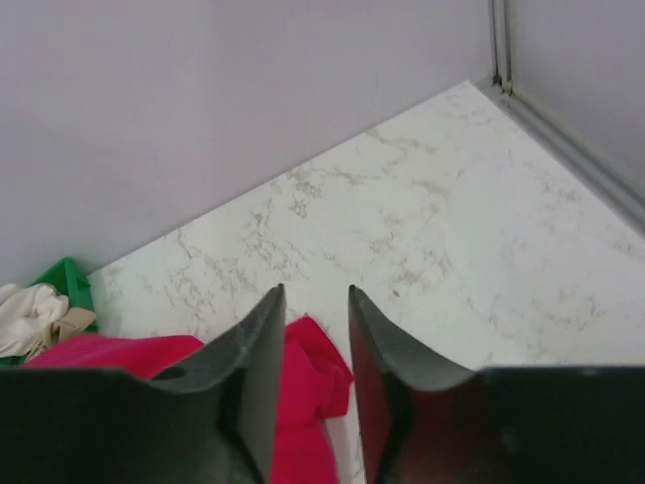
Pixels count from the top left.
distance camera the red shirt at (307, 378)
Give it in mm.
roughly 460 mm
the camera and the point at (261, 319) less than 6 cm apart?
no
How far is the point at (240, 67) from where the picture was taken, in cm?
roughly 59.8 cm
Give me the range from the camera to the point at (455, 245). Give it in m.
roughly 0.522 m
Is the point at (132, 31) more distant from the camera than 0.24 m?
yes
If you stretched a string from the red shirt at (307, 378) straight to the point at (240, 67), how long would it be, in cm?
roughly 46.2 cm
